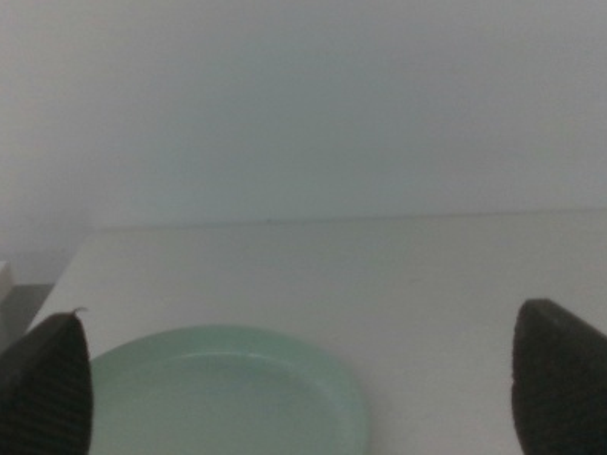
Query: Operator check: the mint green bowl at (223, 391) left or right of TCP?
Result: Left, no doubt.
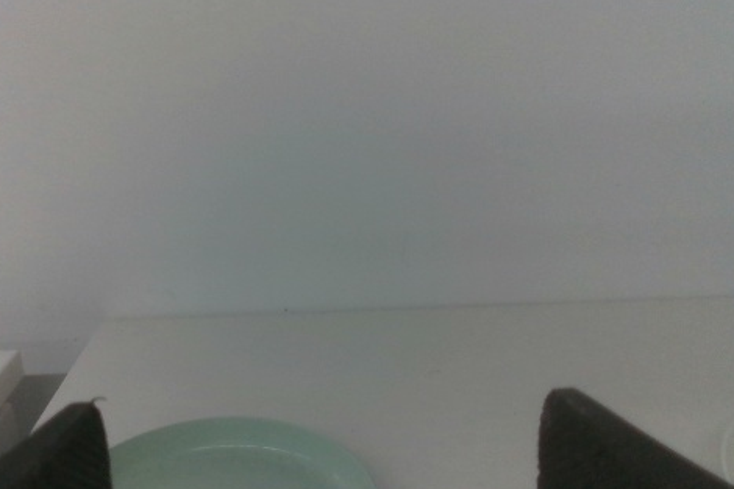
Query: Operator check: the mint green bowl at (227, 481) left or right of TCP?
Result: Left, no doubt.
